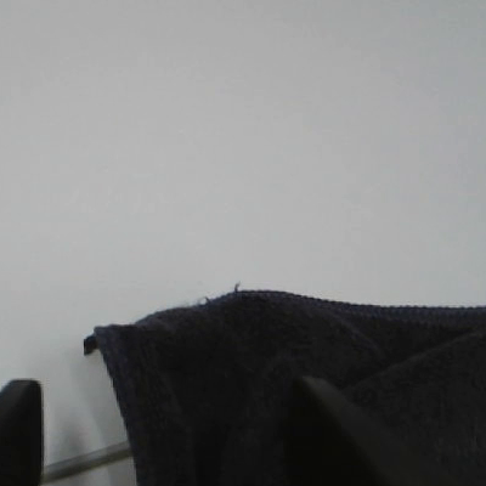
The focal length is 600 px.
Taken left-right from the claw, the dark towel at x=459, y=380 is located 8.9 centimetres to the right.
The camera is separated from the dark towel by 18.0 centimetres.
